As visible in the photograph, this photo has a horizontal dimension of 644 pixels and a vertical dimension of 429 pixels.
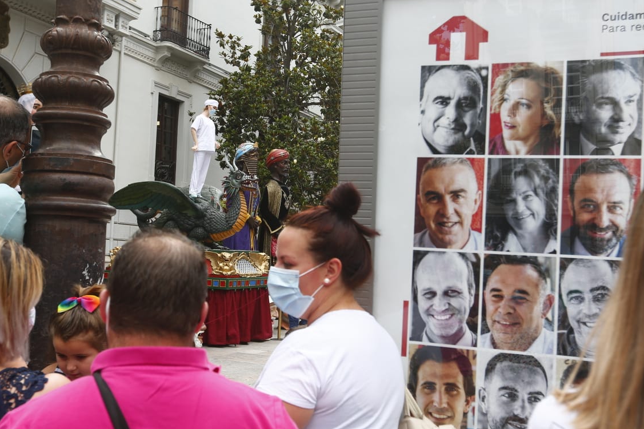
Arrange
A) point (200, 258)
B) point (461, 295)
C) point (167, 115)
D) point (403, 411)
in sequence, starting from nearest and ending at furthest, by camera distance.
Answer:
point (200, 258)
point (403, 411)
point (461, 295)
point (167, 115)

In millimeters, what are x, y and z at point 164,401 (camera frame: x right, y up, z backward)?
(-313, -372, -1479)

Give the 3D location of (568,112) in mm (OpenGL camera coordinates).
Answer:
(958, 396, -2855)

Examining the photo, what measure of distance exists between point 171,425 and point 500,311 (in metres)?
1.78

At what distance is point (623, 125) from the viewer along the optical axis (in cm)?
277

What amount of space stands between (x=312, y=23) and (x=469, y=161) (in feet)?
57.2

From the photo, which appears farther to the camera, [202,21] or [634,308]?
[202,21]

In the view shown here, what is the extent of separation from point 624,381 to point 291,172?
57.7 ft

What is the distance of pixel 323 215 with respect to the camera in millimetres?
2665

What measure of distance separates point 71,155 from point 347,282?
4.70 ft

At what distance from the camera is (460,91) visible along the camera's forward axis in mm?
3054

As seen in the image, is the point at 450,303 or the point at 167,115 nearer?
the point at 450,303

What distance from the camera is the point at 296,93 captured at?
19.5m

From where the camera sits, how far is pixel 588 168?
284cm

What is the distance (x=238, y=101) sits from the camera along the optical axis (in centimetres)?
1954

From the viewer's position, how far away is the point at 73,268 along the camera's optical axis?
3.28 metres

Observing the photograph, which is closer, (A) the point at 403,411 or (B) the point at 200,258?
(B) the point at 200,258

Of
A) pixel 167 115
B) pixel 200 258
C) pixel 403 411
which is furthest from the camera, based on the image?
pixel 167 115

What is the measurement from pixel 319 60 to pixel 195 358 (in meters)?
18.6

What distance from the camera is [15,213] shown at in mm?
3116

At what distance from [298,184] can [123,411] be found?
688 inches

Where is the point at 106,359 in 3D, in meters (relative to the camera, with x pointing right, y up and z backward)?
(-0.45, -0.30, -1.55)

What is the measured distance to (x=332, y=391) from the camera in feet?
7.38
